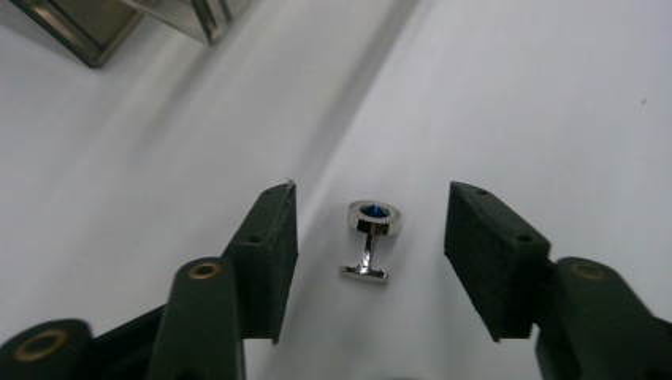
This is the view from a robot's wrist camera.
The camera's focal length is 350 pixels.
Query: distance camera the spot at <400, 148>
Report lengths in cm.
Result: 13.9
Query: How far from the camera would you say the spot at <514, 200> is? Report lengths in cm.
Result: 13.2
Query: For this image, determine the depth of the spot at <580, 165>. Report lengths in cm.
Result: 13.5
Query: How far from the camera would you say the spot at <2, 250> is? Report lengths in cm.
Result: 13.2
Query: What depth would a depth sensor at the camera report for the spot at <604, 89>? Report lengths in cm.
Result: 14.3
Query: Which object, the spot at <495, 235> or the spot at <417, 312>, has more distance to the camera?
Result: spot at <417, 312>
